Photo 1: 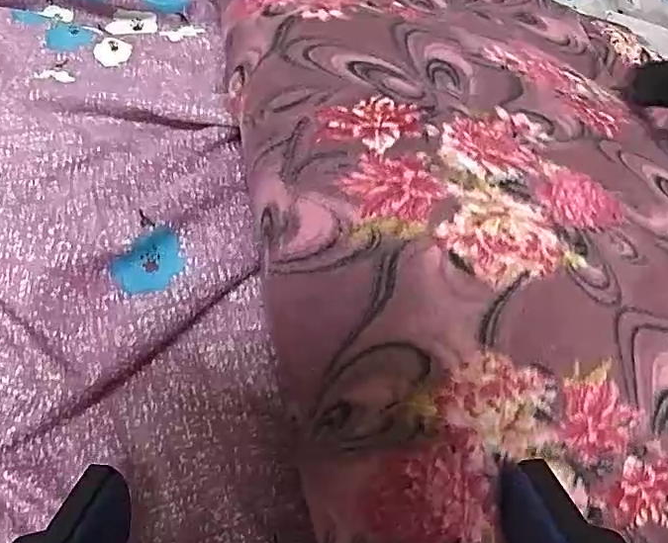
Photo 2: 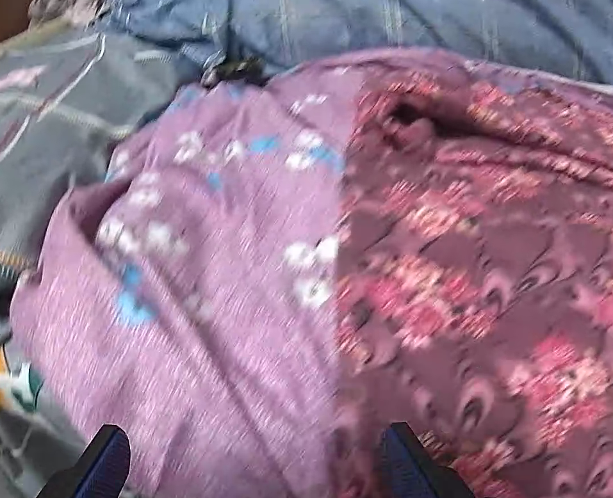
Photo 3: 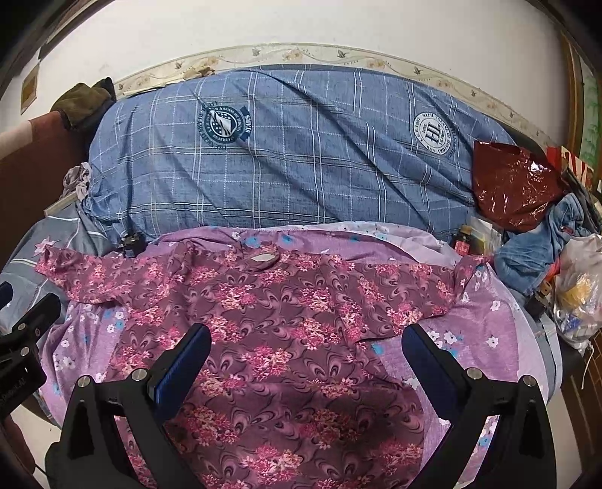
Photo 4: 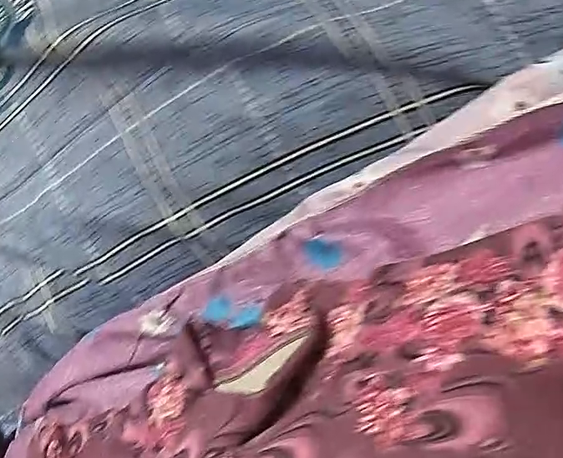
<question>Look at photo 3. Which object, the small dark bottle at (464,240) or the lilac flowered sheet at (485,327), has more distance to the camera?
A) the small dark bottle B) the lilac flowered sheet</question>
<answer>A)</answer>
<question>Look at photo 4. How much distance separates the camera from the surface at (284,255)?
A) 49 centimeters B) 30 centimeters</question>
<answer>B)</answer>
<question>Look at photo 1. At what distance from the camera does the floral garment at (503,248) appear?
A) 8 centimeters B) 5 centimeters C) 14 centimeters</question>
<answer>C)</answer>
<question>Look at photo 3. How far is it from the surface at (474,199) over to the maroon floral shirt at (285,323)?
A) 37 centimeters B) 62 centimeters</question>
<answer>B)</answer>
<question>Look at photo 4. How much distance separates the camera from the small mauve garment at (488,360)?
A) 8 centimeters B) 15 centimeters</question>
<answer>B)</answer>
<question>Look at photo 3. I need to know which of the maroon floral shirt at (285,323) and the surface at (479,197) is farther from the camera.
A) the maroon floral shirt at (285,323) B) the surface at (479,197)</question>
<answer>B)</answer>
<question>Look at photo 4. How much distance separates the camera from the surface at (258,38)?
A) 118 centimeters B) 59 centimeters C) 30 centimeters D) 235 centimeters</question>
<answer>C)</answer>
